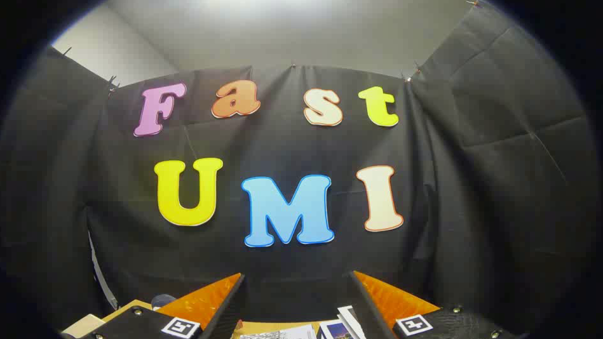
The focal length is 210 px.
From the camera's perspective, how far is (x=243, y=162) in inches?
33.97

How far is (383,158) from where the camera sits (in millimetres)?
937

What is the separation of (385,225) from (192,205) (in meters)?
0.822

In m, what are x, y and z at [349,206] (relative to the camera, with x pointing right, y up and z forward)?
(0.199, -0.174, 0.838)

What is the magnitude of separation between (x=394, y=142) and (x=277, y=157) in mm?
592

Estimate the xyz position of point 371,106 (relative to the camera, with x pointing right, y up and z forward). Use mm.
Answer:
(393, 421, 1096)

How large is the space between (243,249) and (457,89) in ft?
4.378

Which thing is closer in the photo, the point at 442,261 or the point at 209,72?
the point at 442,261

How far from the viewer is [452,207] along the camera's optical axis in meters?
0.669

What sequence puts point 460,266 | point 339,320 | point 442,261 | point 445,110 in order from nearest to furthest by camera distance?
point 339,320, point 460,266, point 442,261, point 445,110

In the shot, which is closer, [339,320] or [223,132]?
[339,320]

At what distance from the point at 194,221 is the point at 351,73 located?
4.208 feet

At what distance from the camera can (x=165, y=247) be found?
69.0cm

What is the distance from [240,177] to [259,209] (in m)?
0.176

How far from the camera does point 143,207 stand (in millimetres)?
731

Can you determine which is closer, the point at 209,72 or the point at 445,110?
the point at 445,110

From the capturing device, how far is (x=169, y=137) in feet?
2.839

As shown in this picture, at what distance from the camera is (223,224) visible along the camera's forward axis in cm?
76.1

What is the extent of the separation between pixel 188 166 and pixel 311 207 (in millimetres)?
578

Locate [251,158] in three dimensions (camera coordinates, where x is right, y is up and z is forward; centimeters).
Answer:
(-21.1, 5.7, 87.3)

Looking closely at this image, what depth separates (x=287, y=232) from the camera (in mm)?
774

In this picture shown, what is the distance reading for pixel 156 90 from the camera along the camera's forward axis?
0.953 m

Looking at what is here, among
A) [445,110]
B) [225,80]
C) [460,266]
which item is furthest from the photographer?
[225,80]
